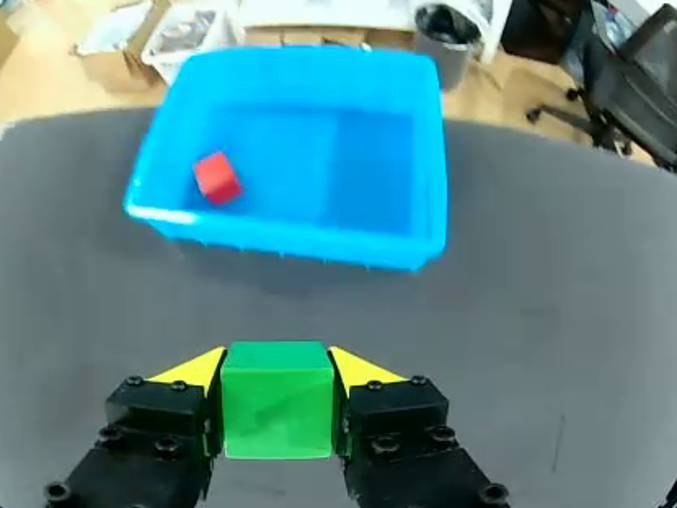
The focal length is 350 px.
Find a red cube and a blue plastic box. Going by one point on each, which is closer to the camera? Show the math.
Red cube: at (216, 177), depth: about 27.9 cm
Blue plastic box: at (328, 133), depth: about 31.0 cm
Depths: 27.9 < 31.0
Closer to the camera: red cube
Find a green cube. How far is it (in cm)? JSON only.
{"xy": [276, 384], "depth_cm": 9.6}
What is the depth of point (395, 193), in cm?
28.0
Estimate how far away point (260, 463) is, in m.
0.220
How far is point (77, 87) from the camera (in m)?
1.471
